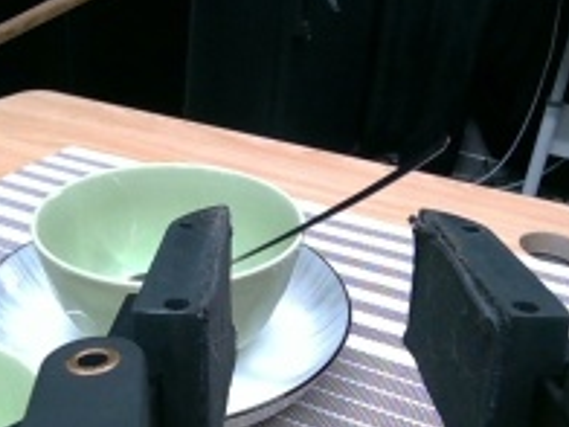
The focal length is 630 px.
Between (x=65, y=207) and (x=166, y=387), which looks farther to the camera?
(x=65, y=207)

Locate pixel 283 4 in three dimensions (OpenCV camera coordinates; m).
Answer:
(-0.004, -0.490, 1.504)

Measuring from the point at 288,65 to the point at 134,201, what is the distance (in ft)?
4.291

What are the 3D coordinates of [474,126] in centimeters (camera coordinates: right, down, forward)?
(62.4, -28.5, 210.4)

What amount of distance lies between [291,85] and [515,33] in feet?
2.510

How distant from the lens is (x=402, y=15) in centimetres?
204.9

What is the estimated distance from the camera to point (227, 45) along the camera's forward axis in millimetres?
1597

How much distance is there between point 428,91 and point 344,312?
1.904 meters

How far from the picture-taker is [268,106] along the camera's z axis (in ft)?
5.311

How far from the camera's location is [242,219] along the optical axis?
1.085ft

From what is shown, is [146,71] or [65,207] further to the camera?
[146,71]

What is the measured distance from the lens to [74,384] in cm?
6.3

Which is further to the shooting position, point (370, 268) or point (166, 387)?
point (370, 268)

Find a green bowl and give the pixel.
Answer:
[158, 233]

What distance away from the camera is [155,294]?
0.076 metres

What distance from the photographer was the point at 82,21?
1464 mm

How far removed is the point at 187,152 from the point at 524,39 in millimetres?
1655

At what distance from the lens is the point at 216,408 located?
0.080 metres
